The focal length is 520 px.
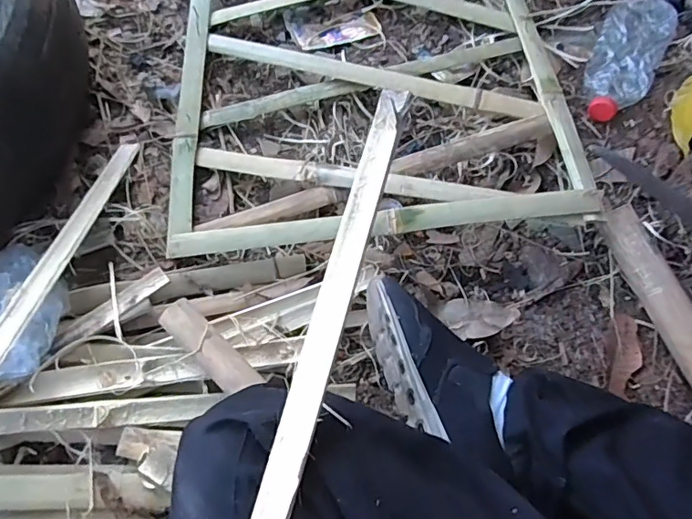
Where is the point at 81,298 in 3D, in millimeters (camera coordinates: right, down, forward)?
(-308, 46, 589)

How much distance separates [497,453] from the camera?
495 millimetres

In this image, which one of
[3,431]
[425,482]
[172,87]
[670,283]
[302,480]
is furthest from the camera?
[172,87]

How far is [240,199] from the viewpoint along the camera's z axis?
0.668m

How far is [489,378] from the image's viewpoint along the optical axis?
20.88 inches

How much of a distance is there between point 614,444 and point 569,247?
25.6cm

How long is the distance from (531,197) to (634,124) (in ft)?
0.718

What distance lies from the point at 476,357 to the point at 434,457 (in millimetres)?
137

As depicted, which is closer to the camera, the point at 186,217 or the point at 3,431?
the point at 3,431

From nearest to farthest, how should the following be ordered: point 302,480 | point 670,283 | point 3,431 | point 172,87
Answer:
point 302,480 → point 3,431 → point 670,283 → point 172,87

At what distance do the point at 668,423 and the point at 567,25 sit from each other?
22.98 inches

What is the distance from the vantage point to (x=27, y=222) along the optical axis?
1.975 feet

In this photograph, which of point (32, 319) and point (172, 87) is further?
point (172, 87)

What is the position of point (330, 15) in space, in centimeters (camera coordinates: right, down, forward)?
(-2.4, -37.0, 77.7)

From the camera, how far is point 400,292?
54.7 cm

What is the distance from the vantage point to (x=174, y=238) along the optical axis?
0.605 meters

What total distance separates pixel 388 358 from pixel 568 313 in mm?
251

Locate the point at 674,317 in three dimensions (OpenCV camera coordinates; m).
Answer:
(0.360, 0.064, 0.582)

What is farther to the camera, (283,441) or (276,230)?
(276,230)

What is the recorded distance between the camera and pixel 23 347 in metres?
0.517

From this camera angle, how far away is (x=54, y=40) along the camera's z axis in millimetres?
561

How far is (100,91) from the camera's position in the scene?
0.689 metres

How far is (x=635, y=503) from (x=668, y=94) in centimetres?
53.3
